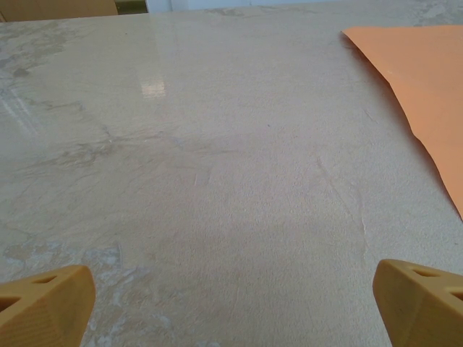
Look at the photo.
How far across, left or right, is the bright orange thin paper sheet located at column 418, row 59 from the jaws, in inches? Right 7.8 in
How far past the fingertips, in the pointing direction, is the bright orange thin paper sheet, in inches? 9.9 in
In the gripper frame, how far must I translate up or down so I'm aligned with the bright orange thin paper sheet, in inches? Up 1.9 in
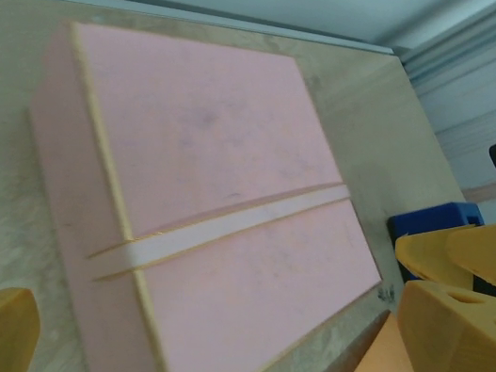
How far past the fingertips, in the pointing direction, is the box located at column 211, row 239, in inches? 1.8 in
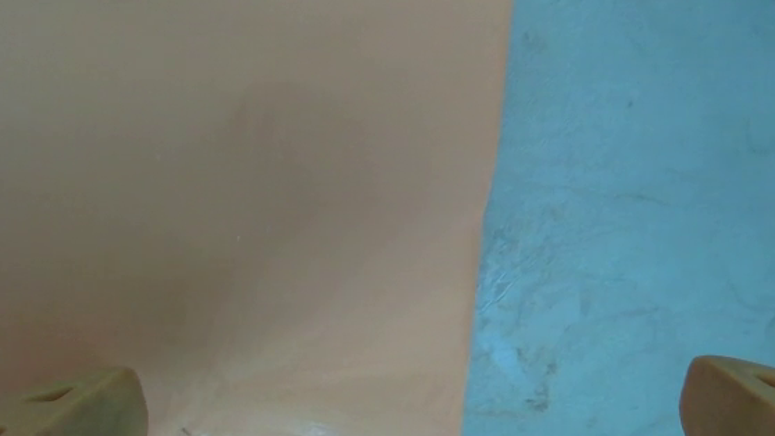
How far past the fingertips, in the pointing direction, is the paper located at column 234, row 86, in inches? 1.7 in
